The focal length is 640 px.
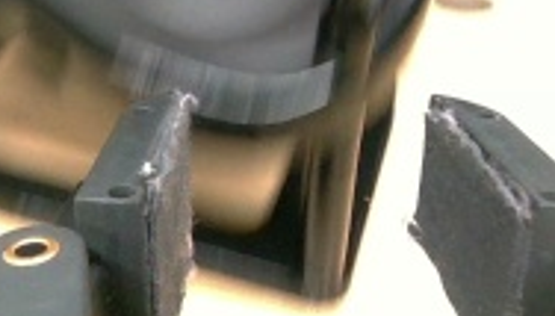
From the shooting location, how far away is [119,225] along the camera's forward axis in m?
0.074

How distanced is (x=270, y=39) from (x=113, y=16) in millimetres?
49

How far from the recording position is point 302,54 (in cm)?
18.0

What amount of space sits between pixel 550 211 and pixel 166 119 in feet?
0.175

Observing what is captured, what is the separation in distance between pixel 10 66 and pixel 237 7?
0.675 ft

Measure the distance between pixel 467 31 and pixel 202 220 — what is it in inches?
8.64

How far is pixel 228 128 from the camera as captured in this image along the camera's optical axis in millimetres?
168

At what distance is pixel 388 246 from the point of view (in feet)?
0.882

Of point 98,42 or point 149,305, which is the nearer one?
point 149,305

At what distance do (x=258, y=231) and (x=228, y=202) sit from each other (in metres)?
0.020

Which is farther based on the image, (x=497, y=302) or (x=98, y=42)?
(x=98, y=42)

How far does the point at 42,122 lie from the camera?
0.312 metres

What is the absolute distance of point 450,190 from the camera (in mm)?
95

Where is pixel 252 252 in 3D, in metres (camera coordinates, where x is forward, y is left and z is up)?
(0.252, 0.010, -0.037)

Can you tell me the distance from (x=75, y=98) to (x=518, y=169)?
0.281 metres

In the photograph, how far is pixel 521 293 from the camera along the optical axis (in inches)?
3.09

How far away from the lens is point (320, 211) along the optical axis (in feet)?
0.722

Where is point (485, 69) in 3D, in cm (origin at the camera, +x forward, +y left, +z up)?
(36.2, -11.6, 5.0)

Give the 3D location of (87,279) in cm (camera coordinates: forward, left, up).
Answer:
(6.7, 2.0, -1.3)

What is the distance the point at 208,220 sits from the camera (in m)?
0.263
